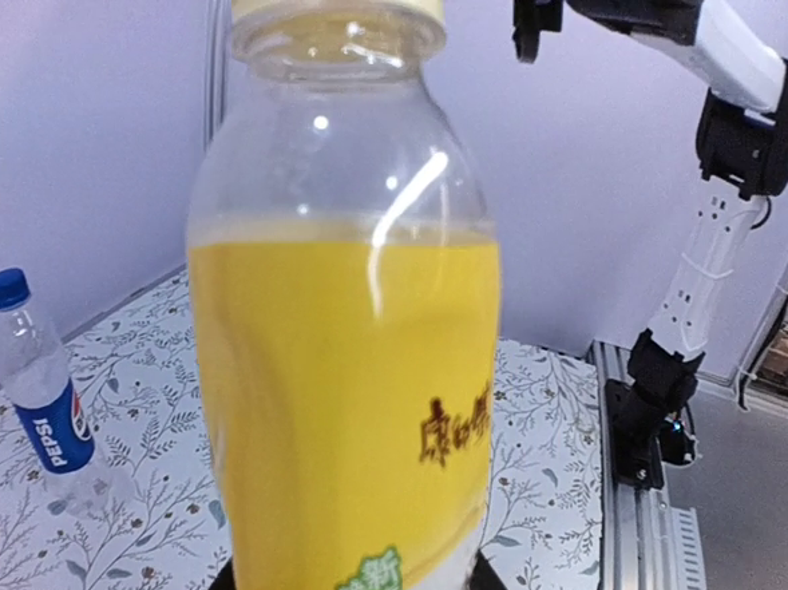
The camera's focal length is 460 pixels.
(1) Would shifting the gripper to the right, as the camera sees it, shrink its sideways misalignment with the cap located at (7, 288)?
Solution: no
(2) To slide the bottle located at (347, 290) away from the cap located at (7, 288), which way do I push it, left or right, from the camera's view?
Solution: right
